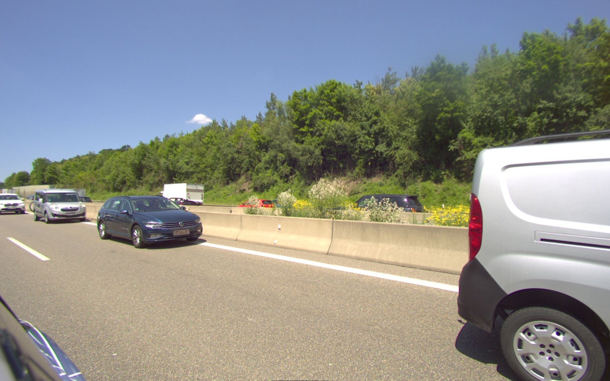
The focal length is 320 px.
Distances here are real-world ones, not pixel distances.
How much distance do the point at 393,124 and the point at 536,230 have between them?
1517 inches

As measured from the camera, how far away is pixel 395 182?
121ft

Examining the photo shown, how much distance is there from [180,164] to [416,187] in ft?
164

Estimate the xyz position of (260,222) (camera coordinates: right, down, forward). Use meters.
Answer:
(-1.16, 0.93, 9.29)

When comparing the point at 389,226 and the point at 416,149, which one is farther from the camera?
the point at 416,149

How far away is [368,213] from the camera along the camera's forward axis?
28.5 ft

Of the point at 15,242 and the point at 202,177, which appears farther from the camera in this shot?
the point at 202,177

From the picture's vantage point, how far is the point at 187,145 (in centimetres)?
7266

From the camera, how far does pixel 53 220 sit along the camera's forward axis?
16.6 metres

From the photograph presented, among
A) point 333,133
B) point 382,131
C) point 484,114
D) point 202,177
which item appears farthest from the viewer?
point 202,177

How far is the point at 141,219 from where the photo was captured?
8.85m

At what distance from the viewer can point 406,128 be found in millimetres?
39814

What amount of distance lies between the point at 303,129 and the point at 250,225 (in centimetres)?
4073

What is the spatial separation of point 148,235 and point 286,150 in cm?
3987

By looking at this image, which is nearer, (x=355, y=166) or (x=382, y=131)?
(x=382, y=131)

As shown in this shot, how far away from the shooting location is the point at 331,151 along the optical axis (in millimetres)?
43660

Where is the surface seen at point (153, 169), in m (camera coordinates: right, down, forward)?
(-36.93, -5.02, 79.95)

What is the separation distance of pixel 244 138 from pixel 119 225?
1837 inches

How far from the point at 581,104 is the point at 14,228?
40.6 metres

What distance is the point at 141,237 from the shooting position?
8.77 m

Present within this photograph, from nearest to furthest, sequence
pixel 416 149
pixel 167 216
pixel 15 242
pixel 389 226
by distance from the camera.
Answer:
pixel 389 226 < pixel 167 216 < pixel 15 242 < pixel 416 149

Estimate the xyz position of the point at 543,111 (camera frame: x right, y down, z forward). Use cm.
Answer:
(2423, -757, 3162)

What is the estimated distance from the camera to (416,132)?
3686cm
